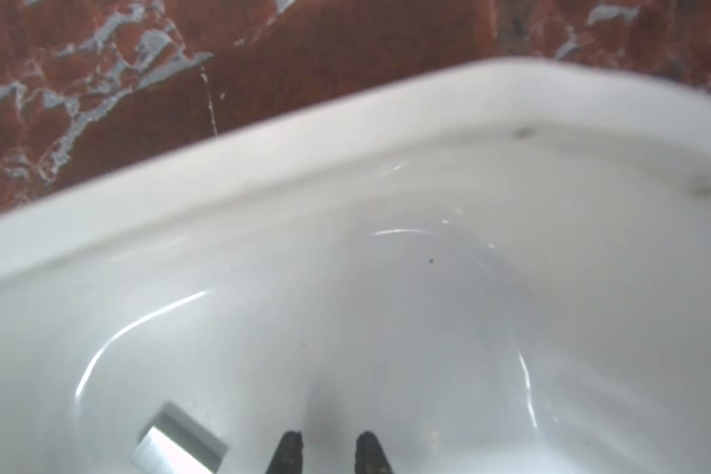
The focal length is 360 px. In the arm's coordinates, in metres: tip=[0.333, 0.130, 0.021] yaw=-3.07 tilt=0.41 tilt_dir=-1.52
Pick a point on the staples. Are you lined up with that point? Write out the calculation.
Staples: at (181, 460)
Where the gripper would land: (319, 431)
Gap right in the image ≈ -0.039 m
Gap up in the image ≈ -0.006 m
Image right, in the arm's axes = (cos(yaw), sin(yaw)) = (cos(-3.07), sin(-3.07)) = (-0.997, -0.072)
Image up, in the arm's axes = (-sin(yaw), cos(yaw)) = (0.072, -0.997)
Move = gap right × image right + gap up × image up = -0.039 × (-0.997, -0.072) + (-0.006) × (0.072, -0.997) = (0.038, 0.009) m
Target = tip + move = (0.333, 0.130) + (0.038, 0.009) = (0.371, 0.139) m
Distance to move = √(0.038² + 0.009²) = 0.039 m
Lined up (within 0.02 m)? 0.039 ≥ 0.02, so no
